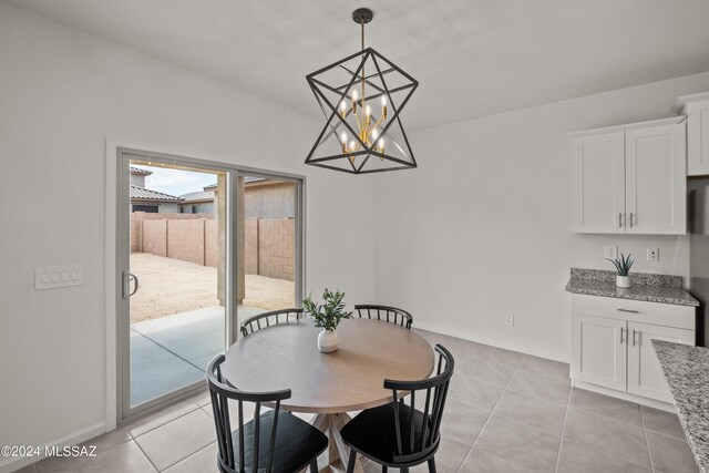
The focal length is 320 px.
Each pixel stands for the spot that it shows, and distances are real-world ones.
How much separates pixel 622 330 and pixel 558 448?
1219 millimetres

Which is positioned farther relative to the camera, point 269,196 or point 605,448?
point 269,196

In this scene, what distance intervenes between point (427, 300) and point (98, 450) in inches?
145

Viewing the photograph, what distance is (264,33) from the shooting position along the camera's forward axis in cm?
225

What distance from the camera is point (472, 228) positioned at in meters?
4.09

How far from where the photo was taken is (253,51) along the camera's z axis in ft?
8.13

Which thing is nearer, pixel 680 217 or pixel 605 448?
pixel 605 448

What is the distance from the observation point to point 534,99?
3.38 m

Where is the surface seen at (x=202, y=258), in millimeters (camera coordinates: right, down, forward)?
(-1473, 214, 3078)

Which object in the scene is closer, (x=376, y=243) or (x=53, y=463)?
(x=53, y=463)

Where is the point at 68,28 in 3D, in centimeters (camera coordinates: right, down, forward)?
(-193, -141, 215)

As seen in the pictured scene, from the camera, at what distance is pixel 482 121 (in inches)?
155

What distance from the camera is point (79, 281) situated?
2.21 m

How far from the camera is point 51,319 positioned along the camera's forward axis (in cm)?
210

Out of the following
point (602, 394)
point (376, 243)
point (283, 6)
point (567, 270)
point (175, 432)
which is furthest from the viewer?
point (376, 243)

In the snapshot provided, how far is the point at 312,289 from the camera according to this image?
12.9 ft

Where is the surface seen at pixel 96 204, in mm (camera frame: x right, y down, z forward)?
(-1843, -230, 2277)

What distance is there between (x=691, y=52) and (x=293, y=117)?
3.54m

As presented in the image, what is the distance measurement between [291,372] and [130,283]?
1.68 metres

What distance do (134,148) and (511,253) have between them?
392 centimetres

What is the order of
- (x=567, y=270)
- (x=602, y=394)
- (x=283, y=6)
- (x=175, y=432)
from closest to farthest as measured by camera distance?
(x=283, y=6)
(x=175, y=432)
(x=602, y=394)
(x=567, y=270)

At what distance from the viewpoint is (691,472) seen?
196cm

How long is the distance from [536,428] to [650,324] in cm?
131
